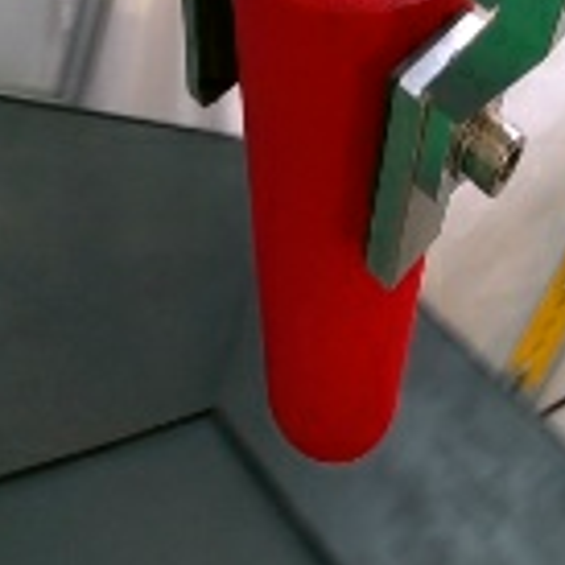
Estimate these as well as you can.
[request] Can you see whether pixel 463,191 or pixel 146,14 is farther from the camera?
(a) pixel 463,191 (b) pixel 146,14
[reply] (b)
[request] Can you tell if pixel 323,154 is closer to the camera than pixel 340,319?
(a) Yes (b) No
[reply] (a)
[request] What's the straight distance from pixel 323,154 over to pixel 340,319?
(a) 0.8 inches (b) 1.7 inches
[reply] (b)
